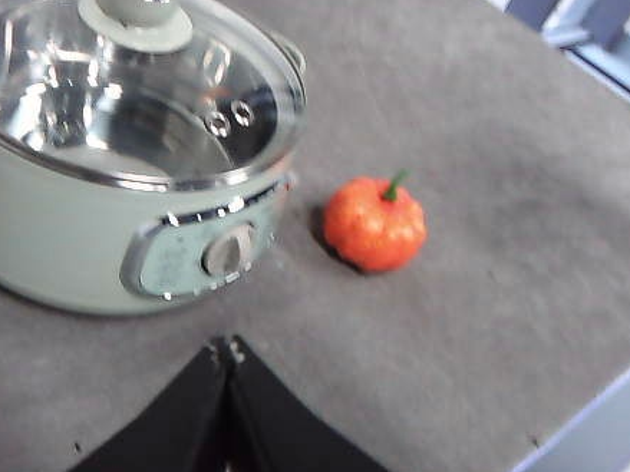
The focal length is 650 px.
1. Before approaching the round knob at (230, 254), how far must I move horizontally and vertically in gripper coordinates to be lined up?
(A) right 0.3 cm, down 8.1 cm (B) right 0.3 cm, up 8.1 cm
A
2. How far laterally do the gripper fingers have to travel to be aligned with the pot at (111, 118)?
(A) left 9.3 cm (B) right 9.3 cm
A
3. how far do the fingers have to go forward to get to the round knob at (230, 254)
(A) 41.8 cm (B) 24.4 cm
B
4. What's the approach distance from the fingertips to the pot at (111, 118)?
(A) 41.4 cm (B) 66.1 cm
A
